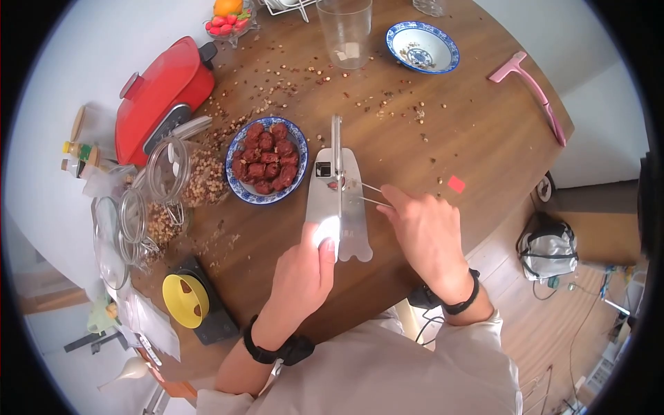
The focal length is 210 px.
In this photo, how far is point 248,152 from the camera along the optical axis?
30.7 centimetres

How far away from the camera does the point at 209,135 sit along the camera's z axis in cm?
38.3

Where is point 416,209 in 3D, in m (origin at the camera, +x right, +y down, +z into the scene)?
(0.090, 0.002, 0.212)

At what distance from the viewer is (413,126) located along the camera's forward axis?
332 mm

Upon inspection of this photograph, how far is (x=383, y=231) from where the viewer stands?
344mm

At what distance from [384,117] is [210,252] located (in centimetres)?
42.3

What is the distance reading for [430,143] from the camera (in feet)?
1.079

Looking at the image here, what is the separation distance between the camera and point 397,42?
0.324 m

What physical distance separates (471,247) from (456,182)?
0.121m

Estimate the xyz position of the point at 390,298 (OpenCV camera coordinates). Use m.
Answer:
(0.105, 0.162, 0.340)

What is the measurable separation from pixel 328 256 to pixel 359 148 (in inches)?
7.73

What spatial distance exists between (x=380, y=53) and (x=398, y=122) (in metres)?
0.164

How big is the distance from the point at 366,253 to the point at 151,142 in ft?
1.664

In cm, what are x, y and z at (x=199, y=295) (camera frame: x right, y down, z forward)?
(-24.3, 16.5, 31.4)

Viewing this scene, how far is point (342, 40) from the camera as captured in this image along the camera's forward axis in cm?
32.7

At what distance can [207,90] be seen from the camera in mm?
355

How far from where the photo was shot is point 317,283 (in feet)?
0.761
